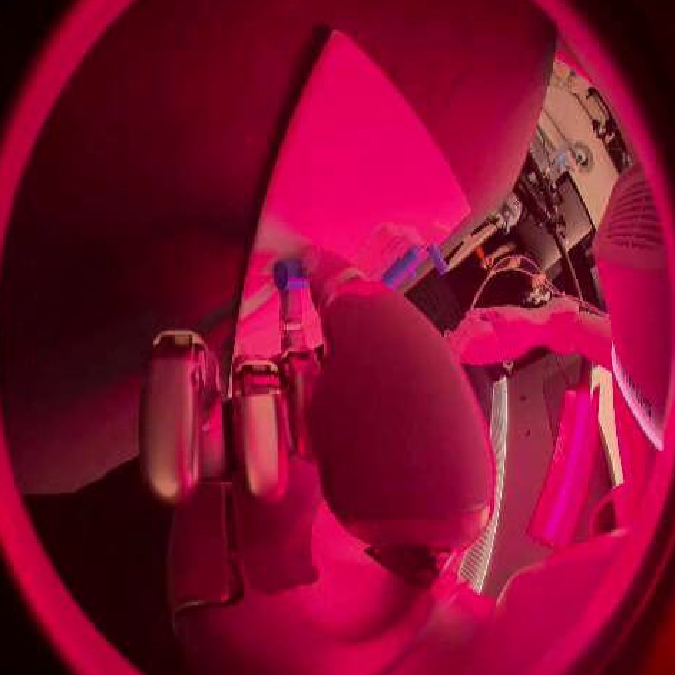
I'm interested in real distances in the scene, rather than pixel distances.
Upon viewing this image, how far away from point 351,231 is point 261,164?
3.31 inches

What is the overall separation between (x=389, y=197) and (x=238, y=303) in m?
0.12

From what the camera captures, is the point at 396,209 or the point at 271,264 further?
the point at 396,209

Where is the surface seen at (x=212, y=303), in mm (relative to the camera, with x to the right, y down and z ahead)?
(-79, -18, 106)

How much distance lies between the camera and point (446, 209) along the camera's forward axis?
0.21 m

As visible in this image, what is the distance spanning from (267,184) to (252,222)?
0.02 meters

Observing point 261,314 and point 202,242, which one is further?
point 261,314

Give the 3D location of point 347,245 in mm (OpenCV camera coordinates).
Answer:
(8, -58, 146)

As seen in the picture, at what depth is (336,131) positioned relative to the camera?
0.06 m

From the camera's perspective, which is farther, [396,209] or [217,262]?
[396,209]

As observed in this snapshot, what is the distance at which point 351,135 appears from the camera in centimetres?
6.6

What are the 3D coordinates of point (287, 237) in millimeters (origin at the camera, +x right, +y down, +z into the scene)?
(-27, -44, 98)

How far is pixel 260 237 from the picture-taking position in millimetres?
85

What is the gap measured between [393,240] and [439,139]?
7.7 centimetres

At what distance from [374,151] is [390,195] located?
0.04 meters

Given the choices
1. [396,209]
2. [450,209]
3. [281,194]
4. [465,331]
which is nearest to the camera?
[281,194]

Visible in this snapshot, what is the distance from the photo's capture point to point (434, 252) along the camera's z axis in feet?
0.89

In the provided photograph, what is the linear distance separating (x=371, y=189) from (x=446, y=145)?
6.9 cm

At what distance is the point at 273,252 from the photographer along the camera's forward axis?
0.10 m

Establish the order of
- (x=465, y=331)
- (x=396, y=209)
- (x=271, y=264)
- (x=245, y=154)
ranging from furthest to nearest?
(x=465, y=331)
(x=396, y=209)
(x=271, y=264)
(x=245, y=154)

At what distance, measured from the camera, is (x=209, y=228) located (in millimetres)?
67

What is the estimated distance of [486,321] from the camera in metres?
0.40

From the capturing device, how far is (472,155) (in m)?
0.13
